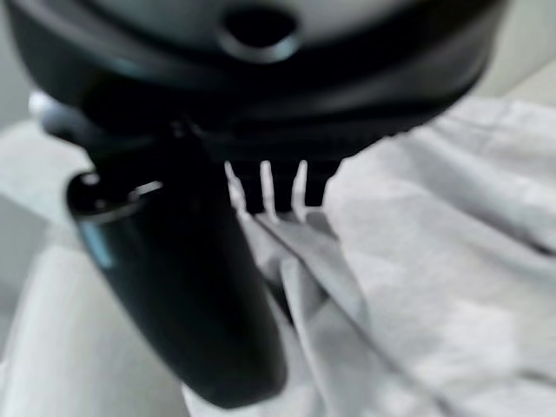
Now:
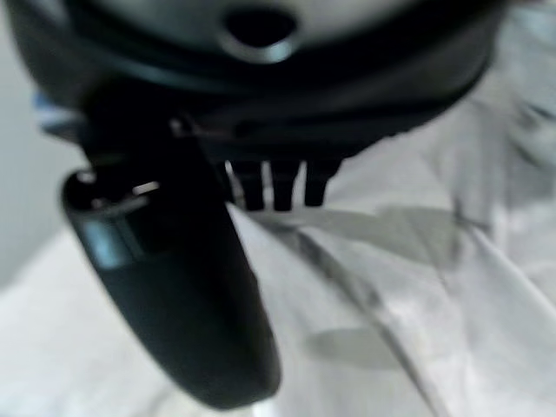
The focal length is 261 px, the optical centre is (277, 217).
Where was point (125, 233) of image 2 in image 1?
on the gripper
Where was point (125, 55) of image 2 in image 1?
on the gripper
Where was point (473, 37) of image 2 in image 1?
on the gripper
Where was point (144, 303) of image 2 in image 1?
on the gripper
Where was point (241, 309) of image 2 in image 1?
on the gripper
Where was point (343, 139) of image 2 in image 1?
on the gripper
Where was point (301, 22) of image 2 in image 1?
on the gripper
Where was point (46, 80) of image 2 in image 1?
on the gripper
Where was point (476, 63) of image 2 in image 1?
on the gripper
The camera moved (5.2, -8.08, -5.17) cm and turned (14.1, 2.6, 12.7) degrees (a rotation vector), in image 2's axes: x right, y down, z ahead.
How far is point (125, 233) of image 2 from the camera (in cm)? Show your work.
Match in image 1: it moves with the camera, so can't triangulate
Depth by eye ≈ 6.4 cm
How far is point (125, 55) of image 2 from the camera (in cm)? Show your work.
Match in image 1: it moves with the camera, so can't triangulate
Depth by eye ≈ 4.8 cm
